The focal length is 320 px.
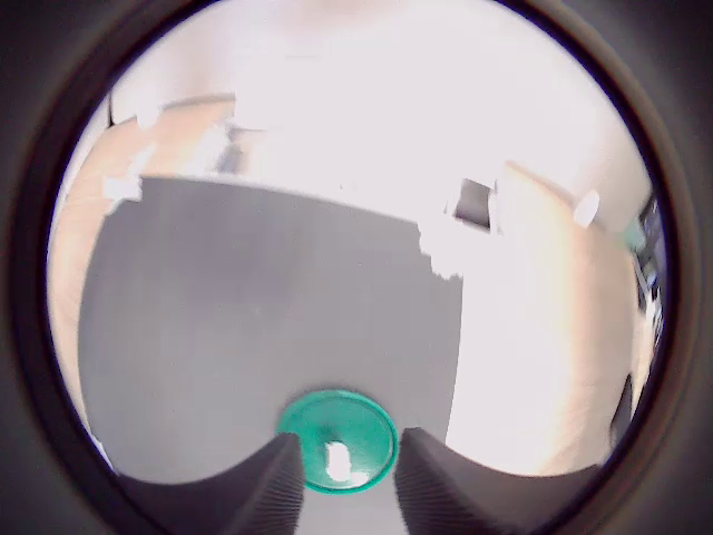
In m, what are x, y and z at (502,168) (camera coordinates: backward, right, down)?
(-0.330, 0.178, -0.134)

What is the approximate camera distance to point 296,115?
289mm

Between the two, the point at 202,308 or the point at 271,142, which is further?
the point at 271,142

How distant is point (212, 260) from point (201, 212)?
0.050 meters

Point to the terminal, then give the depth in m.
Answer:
(337, 457), 0.177 m

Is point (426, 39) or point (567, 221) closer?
point (426, 39)

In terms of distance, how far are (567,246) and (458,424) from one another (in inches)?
10.50

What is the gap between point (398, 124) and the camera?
0.952 ft

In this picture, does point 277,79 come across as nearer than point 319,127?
Yes

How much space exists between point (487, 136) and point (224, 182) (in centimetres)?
27.2

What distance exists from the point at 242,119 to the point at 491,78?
281 mm

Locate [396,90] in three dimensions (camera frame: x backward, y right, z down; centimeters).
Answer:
(-25.2, 3.6, -18.2)

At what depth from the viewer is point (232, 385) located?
19.4 centimetres

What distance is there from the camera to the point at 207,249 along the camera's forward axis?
8.91 inches

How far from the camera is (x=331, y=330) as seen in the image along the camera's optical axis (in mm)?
223

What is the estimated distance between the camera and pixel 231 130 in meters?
0.289

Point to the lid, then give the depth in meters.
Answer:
(354, 418), 0.199 meters

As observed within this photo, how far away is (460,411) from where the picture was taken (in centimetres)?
21.7

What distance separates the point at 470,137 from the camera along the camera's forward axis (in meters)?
0.286
